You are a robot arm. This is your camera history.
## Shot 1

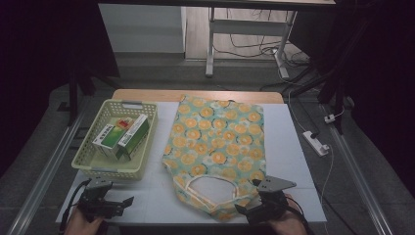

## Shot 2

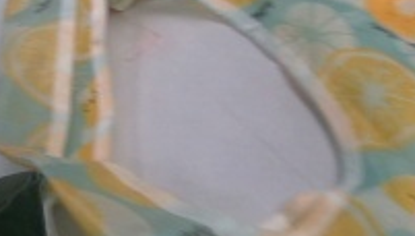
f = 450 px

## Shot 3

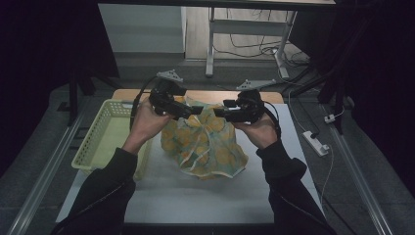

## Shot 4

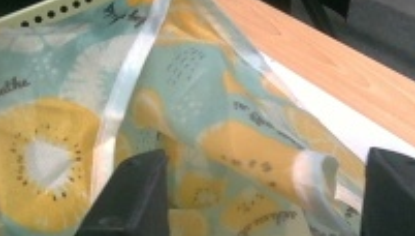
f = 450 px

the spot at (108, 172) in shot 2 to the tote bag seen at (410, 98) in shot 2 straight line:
127 mm
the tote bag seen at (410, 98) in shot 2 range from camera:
187 mm
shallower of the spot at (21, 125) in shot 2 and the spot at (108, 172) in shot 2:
the spot at (108, 172) in shot 2
